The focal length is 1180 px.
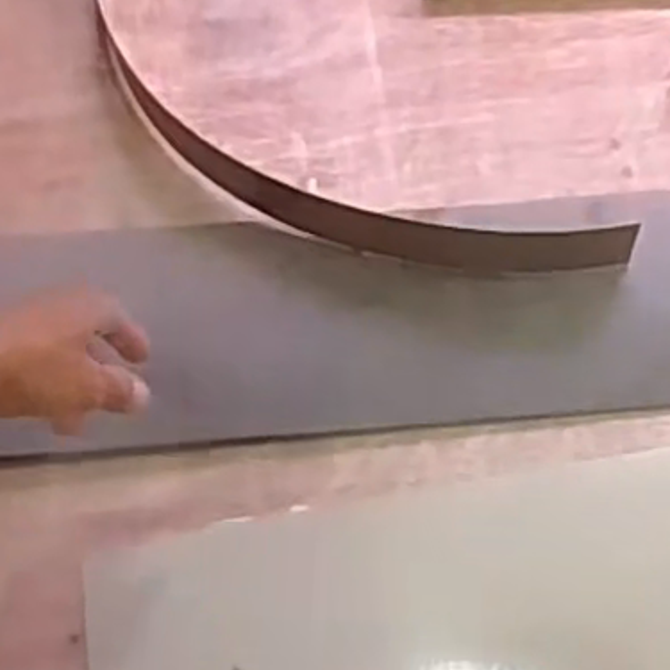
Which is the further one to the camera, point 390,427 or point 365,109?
point 365,109

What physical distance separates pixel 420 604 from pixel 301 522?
9.5cm

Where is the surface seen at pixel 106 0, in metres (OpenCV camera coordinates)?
(-0.197, -0.287, 1.031)

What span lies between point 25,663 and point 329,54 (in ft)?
1.822

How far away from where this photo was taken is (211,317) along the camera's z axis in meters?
0.846

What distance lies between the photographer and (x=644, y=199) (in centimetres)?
89.9

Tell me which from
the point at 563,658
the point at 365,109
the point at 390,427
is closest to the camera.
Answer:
the point at 563,658

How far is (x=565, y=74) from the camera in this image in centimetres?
97.9

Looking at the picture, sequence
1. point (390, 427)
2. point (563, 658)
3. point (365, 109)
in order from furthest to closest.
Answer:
point (365, 109), point (390, 427), point (563, 658)

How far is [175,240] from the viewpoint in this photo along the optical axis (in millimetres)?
872

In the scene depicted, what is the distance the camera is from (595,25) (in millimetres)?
1011

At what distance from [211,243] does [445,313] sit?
0.594 feet

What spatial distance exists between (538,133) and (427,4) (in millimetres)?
170

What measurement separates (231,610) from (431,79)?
47.9cm

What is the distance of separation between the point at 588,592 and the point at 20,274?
46.5cm

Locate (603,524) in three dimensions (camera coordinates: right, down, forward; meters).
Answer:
(0.180, 0.127, 0.781)

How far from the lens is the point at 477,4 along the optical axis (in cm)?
103.1

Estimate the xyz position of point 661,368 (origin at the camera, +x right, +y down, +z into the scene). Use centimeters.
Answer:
(23.1, 2.4, 82.7)

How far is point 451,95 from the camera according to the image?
3.190 ft

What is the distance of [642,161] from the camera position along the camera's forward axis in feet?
3.084

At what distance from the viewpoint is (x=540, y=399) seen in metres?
0.825

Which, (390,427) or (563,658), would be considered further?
(390,427)
